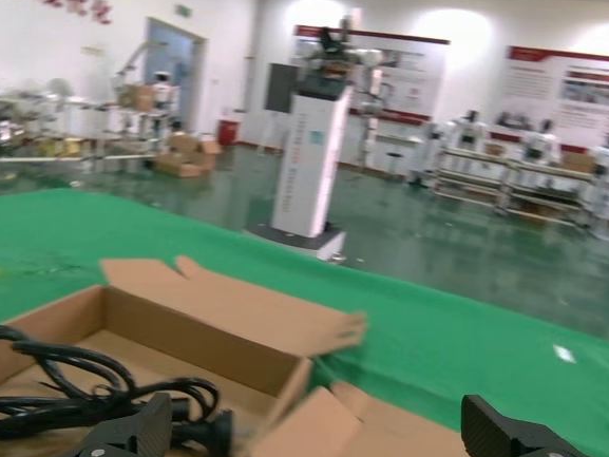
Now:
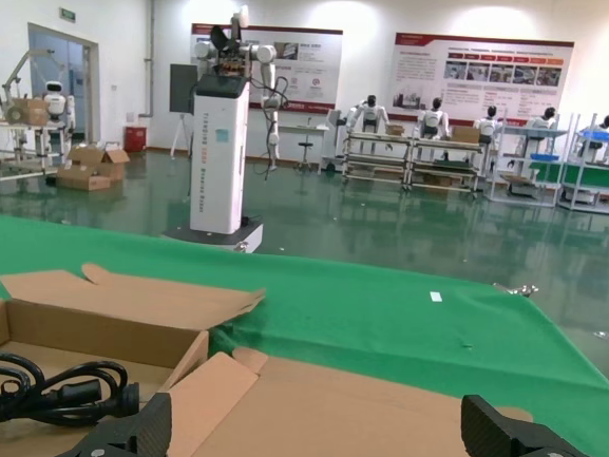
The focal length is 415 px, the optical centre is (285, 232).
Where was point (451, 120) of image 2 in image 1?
[561, 145]
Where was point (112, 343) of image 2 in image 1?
[202, 351]
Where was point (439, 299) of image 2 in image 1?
[569, 358]
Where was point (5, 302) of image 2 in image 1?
[103, 288]
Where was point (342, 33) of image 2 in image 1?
[449, 43]
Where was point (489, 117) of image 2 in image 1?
[607, 146]
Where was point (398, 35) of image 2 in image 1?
[511, 48]
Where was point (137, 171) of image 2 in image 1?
[225, 163]
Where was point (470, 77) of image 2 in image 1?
[590, 100]
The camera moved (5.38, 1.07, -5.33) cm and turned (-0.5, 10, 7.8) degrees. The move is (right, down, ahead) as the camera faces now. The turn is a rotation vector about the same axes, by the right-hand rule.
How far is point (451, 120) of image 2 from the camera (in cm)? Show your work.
Match in image 1: (561, 145)
Lens distortion: small
Corrected for the turn = (561, 145) rotated by (0.5, -10, -7.8) degrees = (454, 120)
Shift in x = 454 - 451 = 3 px, too small to triangulate
Depth by eye ~ 626.9 cm
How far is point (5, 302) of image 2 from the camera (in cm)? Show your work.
Match in image 1: (103, 288)
Lens distortion: small
Corrected for the turn = (103, 288) rotated by (0.5, -10, -7.8) degrees = (19, 321)
Shift in y = 321 - 302 = 19 px
Pixels from centre = 321 - 232 = 89 px
Depth = (focal length * move down - pixels from centre * move ahead) / shift = (415 * 1.07 - 89 * (-5.33)) / 19 = (444.05 - (-474.37)) / 19 = 918.42 / 19 = 48.3 cm
